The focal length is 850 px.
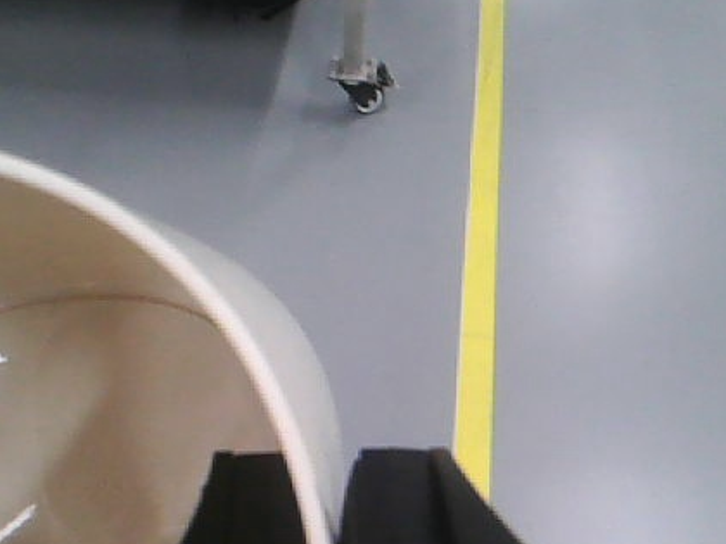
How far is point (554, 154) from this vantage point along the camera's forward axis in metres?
1.617

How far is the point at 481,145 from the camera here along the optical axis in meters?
1.631

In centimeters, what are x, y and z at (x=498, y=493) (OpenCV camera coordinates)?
(18.2, 29.8, 115.7)

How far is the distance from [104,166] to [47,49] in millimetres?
426

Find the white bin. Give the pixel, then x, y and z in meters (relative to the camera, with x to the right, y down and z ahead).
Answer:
(4,430), at (-0.083, 0.037, 0.196)

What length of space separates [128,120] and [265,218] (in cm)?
39.9

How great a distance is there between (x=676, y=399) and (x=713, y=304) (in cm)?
20.4

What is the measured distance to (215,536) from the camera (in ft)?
0.321

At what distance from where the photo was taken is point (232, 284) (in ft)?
0.439

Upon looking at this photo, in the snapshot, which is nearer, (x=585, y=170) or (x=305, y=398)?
(x=305, y=398)

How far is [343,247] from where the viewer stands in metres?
1.451

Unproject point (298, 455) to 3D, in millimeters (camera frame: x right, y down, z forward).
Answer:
(-8, 23, 107)

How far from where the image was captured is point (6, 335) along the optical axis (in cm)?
19.3

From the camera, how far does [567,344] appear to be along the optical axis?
1323 mm

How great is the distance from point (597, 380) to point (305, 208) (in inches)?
22.65

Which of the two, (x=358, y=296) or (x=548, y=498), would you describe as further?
(x=358, y=296)

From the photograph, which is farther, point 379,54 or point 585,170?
point 379,54

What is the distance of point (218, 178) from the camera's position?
1.563m
